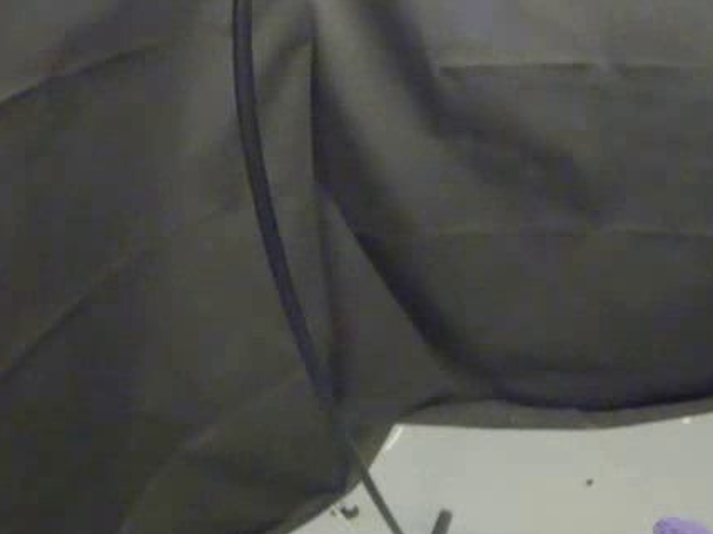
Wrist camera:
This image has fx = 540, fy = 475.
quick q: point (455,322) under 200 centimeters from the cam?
yep
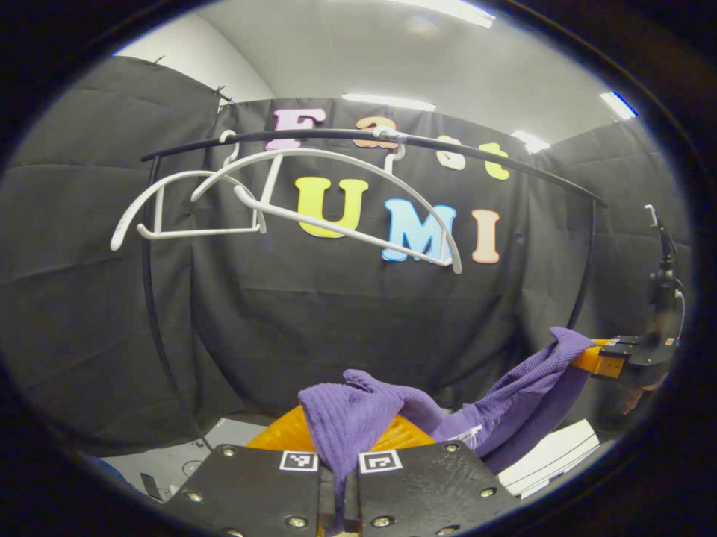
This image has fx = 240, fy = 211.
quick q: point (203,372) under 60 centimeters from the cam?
nope
